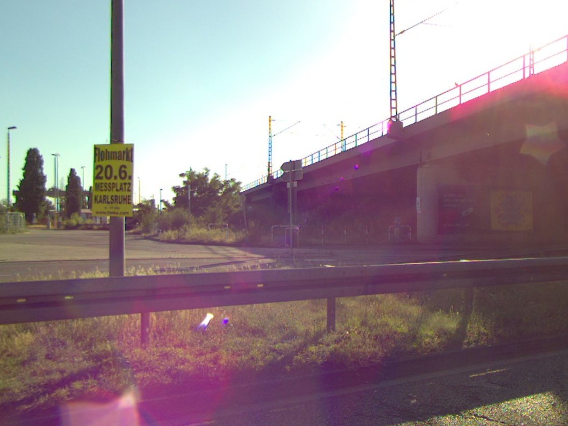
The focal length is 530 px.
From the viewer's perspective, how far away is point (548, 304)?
6867mm

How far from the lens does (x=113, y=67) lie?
702 cm

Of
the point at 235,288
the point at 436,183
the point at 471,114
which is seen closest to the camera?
the point at 235,288

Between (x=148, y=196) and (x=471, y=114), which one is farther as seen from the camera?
(x=148, y=196)

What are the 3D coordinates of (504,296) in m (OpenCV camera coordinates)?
(3.34, 1.22, 7.90)

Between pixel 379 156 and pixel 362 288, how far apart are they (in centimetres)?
3594

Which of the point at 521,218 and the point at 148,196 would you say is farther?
the point at 148,196

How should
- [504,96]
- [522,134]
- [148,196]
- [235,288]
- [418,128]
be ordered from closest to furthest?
[235,288], [504,96], [522,134], [418,128], [148,196]

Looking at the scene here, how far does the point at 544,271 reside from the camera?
6766 mm

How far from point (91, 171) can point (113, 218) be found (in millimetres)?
637

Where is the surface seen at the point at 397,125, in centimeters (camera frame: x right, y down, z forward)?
(684, -505, 3164)

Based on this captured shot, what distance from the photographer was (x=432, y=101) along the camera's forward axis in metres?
27.8

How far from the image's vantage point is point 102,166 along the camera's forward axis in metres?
7.01

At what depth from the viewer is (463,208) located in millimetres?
32821

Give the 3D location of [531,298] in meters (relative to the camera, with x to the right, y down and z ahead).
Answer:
(3.67, 1.22, 7.73)

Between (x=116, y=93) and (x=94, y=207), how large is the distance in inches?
57.2

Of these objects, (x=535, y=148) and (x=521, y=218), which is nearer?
(x=535, y=148)

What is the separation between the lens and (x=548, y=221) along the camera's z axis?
116 ft

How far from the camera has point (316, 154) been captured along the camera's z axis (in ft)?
167

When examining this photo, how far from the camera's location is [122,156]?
6943 millimetres

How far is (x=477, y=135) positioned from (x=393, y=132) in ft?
18.4

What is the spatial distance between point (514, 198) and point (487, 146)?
328 inches

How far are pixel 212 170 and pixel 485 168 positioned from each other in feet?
110
